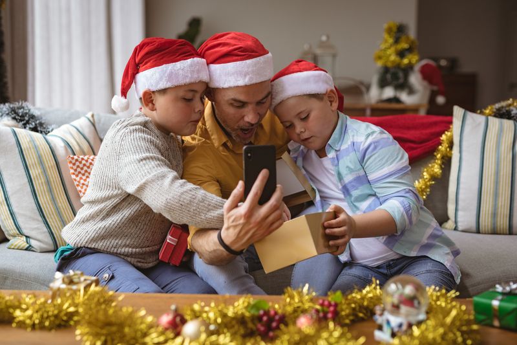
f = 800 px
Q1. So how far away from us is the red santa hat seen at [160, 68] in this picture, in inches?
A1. Looks like 83.9 inches.

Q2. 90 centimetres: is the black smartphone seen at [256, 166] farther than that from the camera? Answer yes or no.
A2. yes

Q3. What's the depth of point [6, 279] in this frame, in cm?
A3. Around 236.0 centimetres.

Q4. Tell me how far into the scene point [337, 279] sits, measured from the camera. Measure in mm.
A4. 2269 millimetres from the camera.

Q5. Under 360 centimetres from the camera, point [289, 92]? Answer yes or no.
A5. yes

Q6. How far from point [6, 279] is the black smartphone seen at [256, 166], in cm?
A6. Somewhere around 95.5 centimetres.

